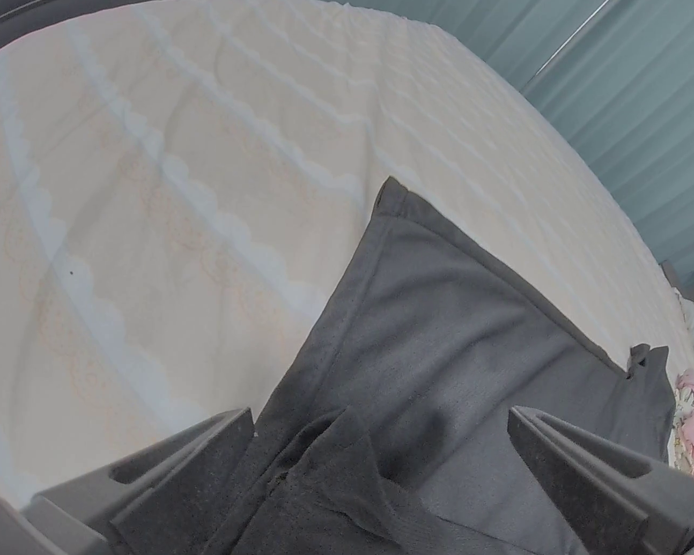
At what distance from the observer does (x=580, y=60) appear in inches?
30.06

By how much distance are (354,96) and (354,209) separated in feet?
0.54

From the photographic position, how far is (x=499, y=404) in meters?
0.15

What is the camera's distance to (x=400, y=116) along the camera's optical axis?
282 mm

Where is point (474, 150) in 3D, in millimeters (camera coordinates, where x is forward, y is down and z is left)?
(321, -168, -164)

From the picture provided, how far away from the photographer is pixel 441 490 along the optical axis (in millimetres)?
114

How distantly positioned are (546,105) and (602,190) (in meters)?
0.57

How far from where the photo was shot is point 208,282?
0.13m

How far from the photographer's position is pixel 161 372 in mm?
103

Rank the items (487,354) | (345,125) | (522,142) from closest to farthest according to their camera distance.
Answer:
(487,354), (345,125), (522,142)

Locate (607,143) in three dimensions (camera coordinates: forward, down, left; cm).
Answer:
(90.5, -65.4, -122.7)

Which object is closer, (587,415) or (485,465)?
(485,465)

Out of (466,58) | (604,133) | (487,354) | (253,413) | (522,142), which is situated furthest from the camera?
(604,133)

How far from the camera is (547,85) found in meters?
0.93

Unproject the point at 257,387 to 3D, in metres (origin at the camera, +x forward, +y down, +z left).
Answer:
(0.115, 0.048, 0.040)

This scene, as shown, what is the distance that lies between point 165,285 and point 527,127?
786 millimetres

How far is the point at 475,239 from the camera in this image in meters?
0.23

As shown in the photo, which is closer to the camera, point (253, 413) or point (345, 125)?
point (253, 413)

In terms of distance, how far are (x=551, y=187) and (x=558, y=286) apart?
26.3 centimetres

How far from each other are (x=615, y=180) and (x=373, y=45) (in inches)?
56.64

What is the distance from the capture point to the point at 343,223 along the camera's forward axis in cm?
17.4

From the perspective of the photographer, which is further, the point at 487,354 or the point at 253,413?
the point at 487,354

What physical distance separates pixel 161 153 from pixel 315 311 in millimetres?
137
